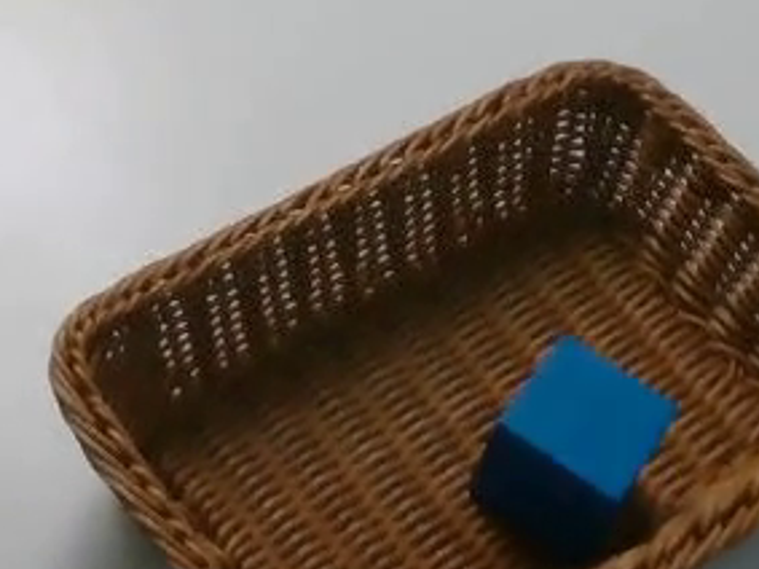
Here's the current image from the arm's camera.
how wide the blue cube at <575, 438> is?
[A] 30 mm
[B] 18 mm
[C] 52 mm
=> [C]
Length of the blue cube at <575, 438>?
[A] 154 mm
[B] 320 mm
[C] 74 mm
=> [C]
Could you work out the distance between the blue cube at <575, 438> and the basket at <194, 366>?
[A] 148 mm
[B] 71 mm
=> [A]
